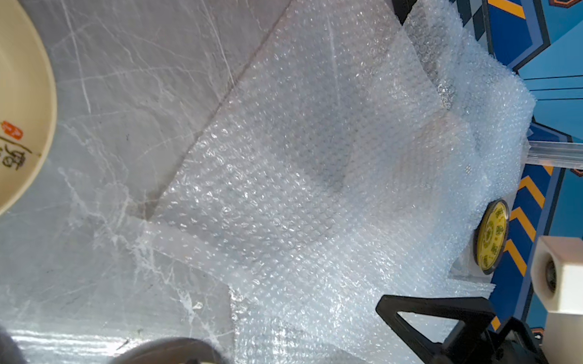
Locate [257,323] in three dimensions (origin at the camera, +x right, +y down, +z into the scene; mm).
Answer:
(-30, 127, 318)

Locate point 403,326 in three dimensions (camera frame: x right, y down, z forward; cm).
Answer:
(8.3, 10.0, 23.5)

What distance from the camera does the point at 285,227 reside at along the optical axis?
32.1 centimetres

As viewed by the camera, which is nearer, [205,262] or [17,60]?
[17,60]

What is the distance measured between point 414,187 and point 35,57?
39.7 centimetres

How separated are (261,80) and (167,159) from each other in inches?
3.83

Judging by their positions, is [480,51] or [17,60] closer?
[17,60]

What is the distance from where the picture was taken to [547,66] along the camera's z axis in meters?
0.569

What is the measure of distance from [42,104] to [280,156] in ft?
0.561

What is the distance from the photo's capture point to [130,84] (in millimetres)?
228

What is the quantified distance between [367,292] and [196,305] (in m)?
0.227

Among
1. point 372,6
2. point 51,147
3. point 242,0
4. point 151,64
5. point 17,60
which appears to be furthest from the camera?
point 372,6

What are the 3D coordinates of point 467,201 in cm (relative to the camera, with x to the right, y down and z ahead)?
(27.1, 2.9, 48.3)

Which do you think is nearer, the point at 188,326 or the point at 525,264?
the point at 188,326

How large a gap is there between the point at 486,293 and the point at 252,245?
62.8 centimetres

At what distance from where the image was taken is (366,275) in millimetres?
411

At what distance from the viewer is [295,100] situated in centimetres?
31.0

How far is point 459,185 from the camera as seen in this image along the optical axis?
46.6 cm

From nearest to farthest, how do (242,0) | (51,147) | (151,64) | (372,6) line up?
(51,147) < (151,64) < (242,0) < (372,6)

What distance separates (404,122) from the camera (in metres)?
0.400

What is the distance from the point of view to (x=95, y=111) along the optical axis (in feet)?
0.716

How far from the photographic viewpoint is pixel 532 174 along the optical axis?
0.799 m

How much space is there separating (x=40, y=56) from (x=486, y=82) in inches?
18.54
